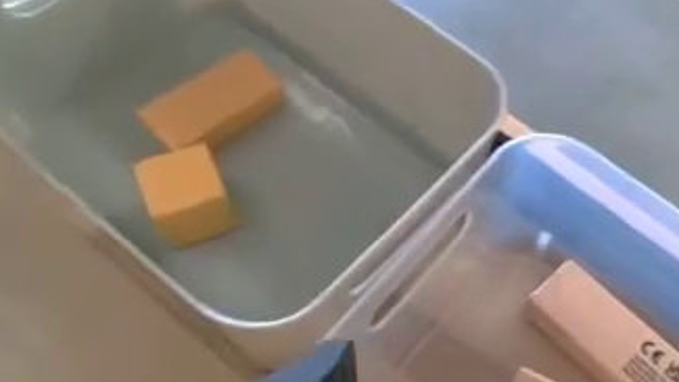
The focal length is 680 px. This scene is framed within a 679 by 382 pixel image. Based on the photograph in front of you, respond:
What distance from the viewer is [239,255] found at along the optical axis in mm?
320

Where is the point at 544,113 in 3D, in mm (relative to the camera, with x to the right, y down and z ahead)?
(435, -166, 1408)

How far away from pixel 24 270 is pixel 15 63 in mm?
89

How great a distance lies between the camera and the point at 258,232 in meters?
0.324

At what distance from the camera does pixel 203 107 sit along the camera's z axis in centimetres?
33.6

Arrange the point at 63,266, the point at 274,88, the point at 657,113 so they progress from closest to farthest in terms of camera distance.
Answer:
the point at 63,266 → the point at 274,88 → the point at 657,113

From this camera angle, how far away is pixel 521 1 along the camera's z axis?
1588 millimetres

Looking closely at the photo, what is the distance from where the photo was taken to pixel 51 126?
0.357m

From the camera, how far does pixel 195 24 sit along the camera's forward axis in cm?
37.6

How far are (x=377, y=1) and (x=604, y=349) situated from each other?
0.565ft

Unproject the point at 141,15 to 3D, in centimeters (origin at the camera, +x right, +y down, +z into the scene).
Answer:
(-9.2, -8.4, 36.1)

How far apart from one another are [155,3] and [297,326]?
0.697 feet

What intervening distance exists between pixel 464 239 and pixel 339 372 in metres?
0.228

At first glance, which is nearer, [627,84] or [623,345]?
[623,345]

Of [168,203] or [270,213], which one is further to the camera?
[270,213]

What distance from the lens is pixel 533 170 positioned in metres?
0.263

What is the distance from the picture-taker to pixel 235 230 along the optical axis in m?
0.326

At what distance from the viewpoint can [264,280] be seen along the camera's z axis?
1.025ft

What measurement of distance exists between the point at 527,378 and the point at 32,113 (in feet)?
0.836

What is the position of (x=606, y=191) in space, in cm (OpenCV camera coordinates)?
(10.4, -0.1, 25.3)

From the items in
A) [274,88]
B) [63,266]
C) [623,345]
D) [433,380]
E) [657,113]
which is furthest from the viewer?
[657,113]

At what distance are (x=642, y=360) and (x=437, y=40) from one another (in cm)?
15.5

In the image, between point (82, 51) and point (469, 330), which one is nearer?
point (469, 330)
